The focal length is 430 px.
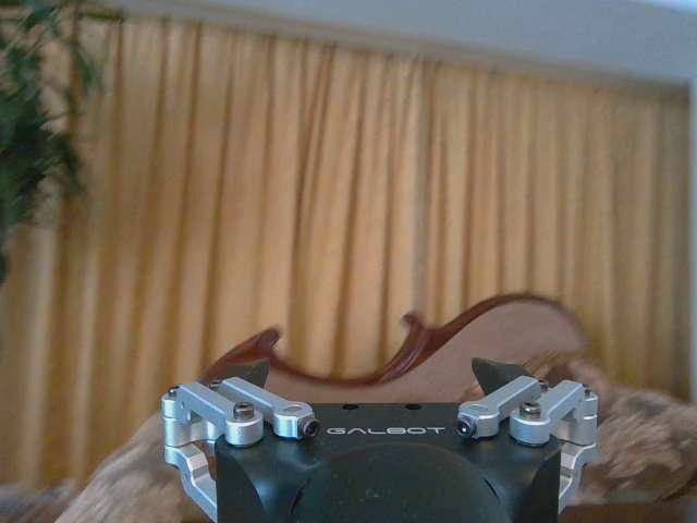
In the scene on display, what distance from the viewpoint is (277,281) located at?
2136mm

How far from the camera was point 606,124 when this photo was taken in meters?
2.593

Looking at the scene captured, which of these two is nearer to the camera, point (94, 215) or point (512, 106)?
point (94, 215)

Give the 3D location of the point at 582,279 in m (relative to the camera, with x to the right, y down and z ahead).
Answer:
(1.377, 0.076, 2.529)

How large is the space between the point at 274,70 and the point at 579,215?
1.912 metres

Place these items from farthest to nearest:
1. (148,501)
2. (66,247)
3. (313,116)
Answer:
(313,116), (66,247), (148,501)

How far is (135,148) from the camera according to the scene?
6.705 feet

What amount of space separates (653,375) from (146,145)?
3.126 metres

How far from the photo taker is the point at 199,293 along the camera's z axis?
81.86 inches

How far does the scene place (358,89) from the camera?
2.284m

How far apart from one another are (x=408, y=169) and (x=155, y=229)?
131.3 centimetres

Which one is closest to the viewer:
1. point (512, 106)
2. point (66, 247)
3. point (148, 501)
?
point (148, 501)

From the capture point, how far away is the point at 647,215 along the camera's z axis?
2609 millimetres

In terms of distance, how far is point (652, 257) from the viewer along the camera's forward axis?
8.540 ft

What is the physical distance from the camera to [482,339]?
1743 millimetres

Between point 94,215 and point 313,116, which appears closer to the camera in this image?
point 94,215

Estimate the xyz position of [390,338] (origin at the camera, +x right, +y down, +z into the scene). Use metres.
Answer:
(0.210, 0.369, 2.219)

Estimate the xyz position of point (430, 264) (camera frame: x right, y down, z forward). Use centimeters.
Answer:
(44.1, -1.4, 234.3)

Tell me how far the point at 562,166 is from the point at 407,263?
114.7 centimetres

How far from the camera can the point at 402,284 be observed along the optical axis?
7.343ft

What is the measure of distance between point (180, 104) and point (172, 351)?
1205 millimetres

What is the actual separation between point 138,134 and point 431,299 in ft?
5.546
